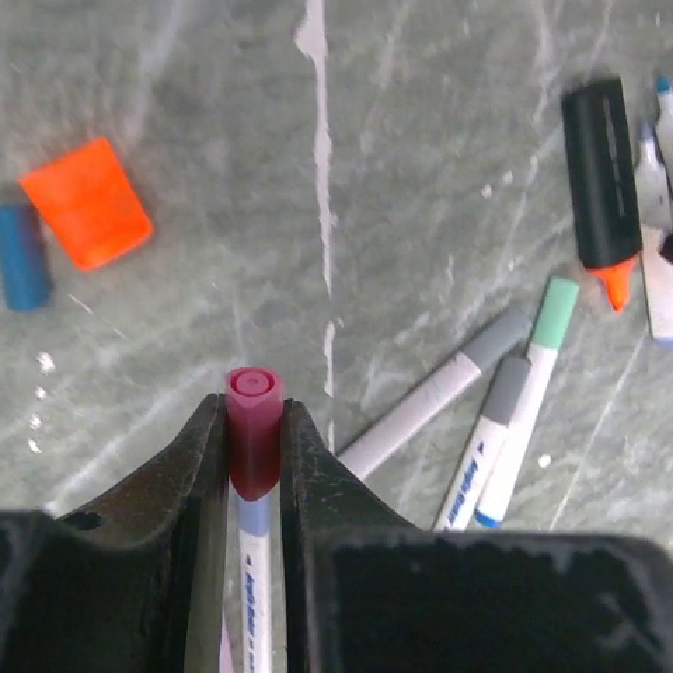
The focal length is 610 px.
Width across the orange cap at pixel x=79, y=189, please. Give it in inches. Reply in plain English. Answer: It measures about 1.0 inches.
